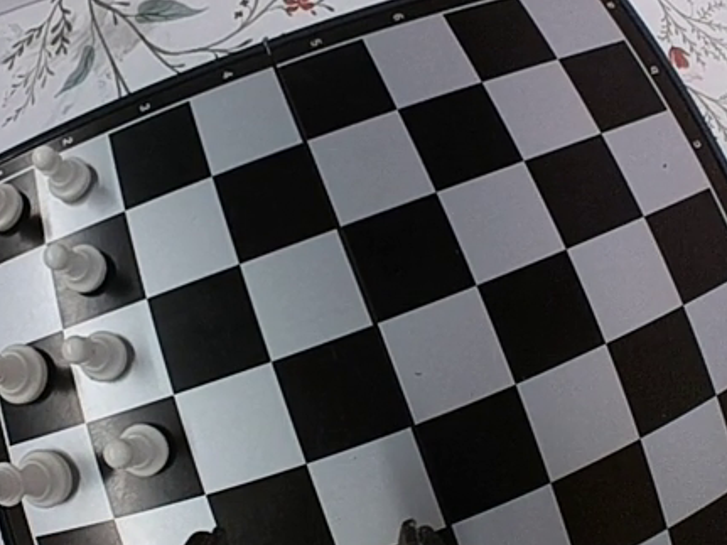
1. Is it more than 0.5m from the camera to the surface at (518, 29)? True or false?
False
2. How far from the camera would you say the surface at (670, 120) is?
0.183m
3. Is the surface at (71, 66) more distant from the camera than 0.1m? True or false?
True
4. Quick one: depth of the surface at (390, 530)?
0.153m
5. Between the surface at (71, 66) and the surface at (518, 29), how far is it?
0.181m
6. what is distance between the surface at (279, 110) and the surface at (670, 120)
0.139m
